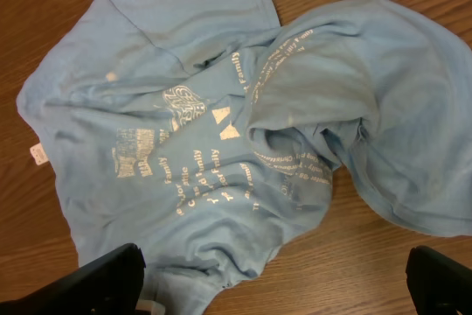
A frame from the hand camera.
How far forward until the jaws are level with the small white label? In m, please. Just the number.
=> 0.284
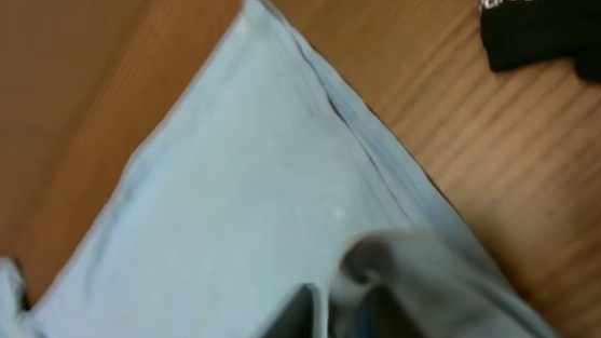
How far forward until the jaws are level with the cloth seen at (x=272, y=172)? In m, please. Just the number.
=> 0.156
